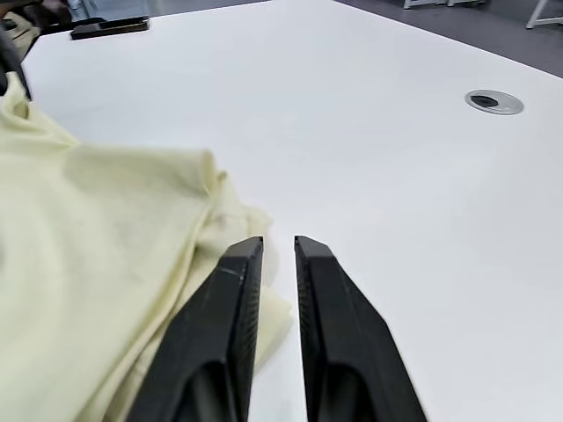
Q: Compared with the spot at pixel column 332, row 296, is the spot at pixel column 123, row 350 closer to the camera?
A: no
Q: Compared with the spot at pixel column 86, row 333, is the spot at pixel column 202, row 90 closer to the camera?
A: no
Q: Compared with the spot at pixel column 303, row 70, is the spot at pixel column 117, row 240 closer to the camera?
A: yes
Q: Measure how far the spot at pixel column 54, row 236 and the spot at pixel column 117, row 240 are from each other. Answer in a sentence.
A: The distance separating the spot at pixel column 54, row 236 and the spot at pixel column 117, row 240 is roughly 1.8 inches.
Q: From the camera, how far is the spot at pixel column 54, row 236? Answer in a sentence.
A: The camera depth at the spot at pixel column 54, row 236 is 6.9 inches.
